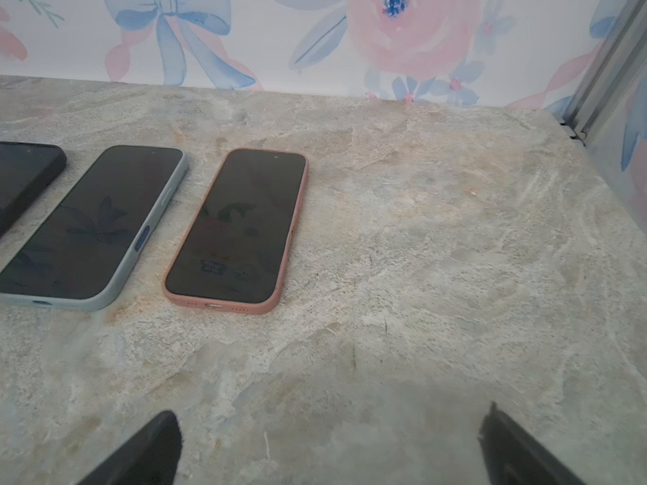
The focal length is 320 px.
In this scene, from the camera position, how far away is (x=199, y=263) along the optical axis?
0.681ft

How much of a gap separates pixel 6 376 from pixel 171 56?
1.181ft

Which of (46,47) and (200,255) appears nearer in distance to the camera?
(200,255)

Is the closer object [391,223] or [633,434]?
[633,434]

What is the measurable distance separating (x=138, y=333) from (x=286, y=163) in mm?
161

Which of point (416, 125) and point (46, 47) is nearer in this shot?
point (416, 125)

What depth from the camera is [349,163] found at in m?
0.30

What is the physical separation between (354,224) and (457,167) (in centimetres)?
12.7

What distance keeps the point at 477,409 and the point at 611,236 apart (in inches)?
7.51

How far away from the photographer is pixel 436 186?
0.924ft

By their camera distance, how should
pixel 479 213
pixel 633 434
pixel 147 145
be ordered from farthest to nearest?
pixel 147 145 > pixel 479 213 > pixel 633 434

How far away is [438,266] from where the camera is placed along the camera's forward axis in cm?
22.4

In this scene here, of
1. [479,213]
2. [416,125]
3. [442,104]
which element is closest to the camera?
[479,213]

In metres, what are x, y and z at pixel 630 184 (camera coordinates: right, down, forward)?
(0.339, -0.060, 0.342)

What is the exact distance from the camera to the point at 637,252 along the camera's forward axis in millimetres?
237

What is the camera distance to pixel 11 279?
0.654ft

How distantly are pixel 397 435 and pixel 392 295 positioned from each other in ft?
0.26

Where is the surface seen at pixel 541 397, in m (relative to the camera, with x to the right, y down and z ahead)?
(0.119, 0.080, 0.169)

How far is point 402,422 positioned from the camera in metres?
0.16

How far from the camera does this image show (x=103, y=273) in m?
0.20

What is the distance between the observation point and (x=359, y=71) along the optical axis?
39.5 centimetres

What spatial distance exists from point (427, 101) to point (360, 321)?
12.67 inches

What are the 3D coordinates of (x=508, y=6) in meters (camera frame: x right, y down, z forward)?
(0.201, -0.238, 0.342)
